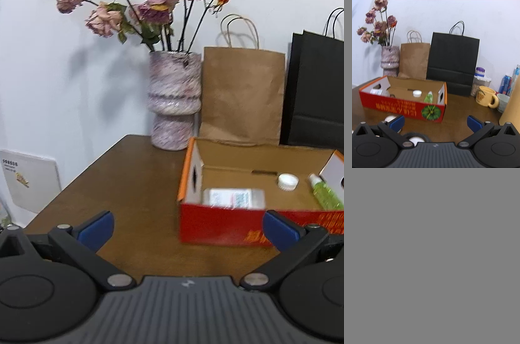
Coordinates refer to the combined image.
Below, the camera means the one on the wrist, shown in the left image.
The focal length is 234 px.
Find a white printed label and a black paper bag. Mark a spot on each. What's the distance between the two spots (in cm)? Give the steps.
White printed label: pixel (233, 198), depth ≈ 29.5 cm
Black paper bag: pixel (334, 96), depth ≈ 44.6 cm
Difference in the image plane ≈ 33.3 cm
Depth difference = 44.6 − 29.5 = 15.1 cm
Straight-line distance = √(difference in the image plane² + depth difference²) = √(33.3² + 15.1²) = 36.6 cm
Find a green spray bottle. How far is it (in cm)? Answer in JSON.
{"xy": [326, 196], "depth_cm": 35.8}
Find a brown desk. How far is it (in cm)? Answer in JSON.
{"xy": [128, 196], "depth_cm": 38.4}
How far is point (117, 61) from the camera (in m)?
0.616
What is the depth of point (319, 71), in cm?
43.6
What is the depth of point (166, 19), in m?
0.397
